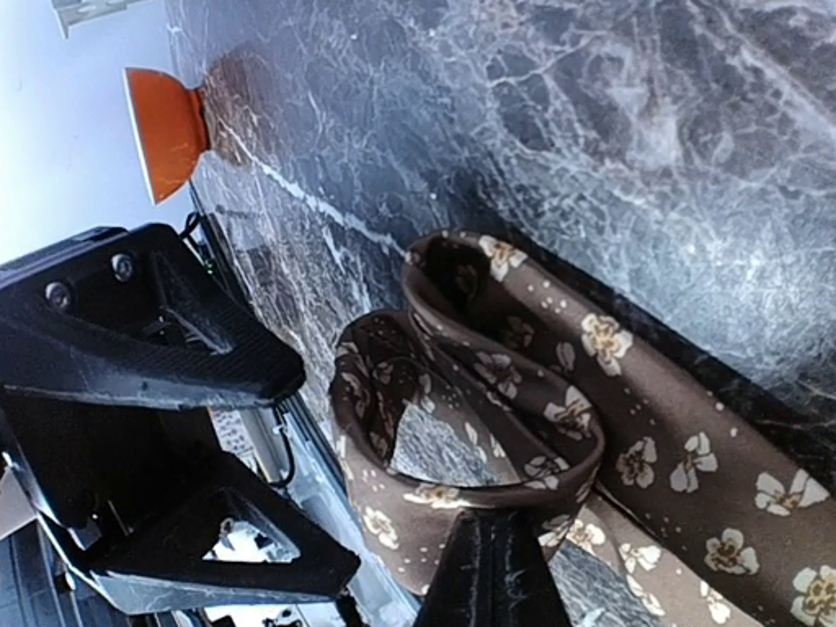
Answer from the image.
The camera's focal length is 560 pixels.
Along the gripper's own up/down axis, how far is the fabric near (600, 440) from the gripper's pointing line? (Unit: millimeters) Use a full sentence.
Measured in the wrist cam image, the fabric near (600, 440)'s vertical distance from the end effector's aim line is 16 mm up.

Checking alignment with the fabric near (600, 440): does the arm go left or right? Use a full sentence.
Relative to my fingers, the fabric near (600, 440) is on my right.

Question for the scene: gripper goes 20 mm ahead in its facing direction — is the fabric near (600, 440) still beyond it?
No.

